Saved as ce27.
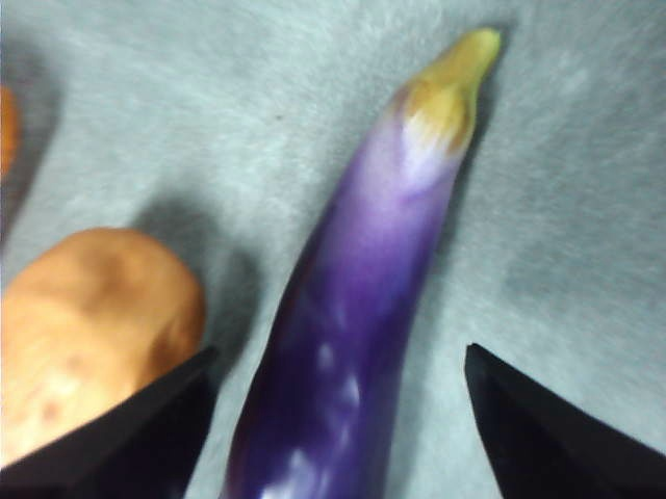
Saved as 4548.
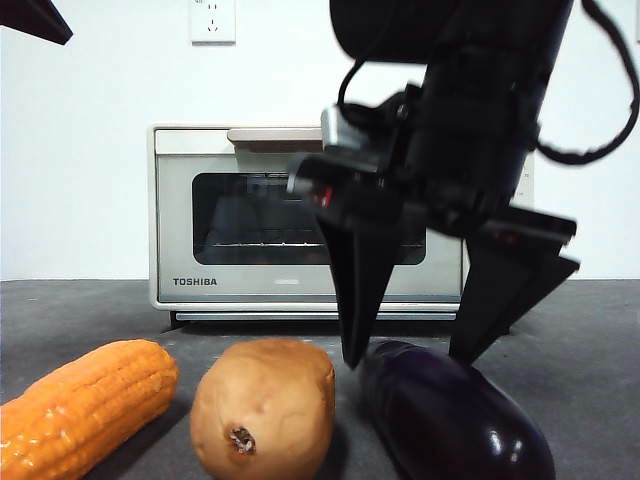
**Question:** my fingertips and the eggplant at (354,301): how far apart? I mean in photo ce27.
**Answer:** 2.4 cm

